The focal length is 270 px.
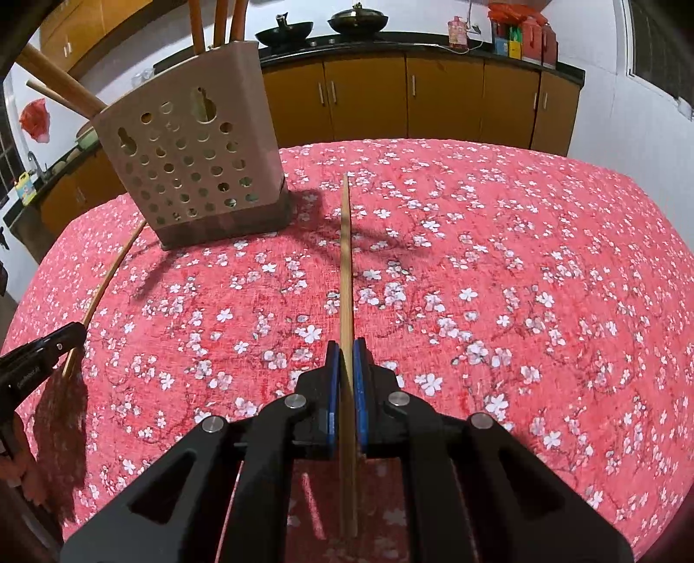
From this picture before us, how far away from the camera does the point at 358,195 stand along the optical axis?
22.2 centimetres

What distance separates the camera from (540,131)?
1.098m

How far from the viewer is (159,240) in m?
0.201

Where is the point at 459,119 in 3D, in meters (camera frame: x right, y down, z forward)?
(0.591, -0.846, 1.120)

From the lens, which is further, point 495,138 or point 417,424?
point 495,138

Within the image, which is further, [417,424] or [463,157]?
[463,157]

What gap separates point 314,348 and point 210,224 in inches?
5.38

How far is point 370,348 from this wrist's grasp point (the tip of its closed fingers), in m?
0.012

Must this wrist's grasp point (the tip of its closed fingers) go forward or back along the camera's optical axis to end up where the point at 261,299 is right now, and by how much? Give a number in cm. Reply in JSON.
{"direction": "forward", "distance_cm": 2.9}

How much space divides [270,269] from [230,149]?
8.6 cm

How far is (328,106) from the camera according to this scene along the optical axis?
1.078 metres

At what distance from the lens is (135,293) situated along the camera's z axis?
176mm

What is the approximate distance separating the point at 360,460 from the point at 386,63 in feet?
4.460

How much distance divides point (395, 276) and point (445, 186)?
0.123 meters

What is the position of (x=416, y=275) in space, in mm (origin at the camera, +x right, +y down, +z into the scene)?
(43, -3, 159)

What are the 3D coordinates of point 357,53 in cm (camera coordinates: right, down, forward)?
(4.9, -102.0, 87.3)

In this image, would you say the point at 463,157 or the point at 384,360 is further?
the point at 463,157

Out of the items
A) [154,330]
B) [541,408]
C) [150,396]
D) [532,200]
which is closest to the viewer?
[541,408]

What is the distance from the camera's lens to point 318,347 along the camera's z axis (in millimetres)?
134

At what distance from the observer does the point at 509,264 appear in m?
0.157

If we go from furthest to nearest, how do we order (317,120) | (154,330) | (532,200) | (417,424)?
(317,120), (532,200), (154,330), (417,424)

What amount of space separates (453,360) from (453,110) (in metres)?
1.418

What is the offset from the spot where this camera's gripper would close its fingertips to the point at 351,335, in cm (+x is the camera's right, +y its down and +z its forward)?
(0.1, -1.0, 0.2)

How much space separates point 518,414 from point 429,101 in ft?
4.565

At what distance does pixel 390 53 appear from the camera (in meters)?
0.871

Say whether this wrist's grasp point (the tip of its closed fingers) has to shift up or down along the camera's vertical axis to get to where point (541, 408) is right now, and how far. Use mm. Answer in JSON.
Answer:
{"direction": "down", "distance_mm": 27}

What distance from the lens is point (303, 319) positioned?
146 mm
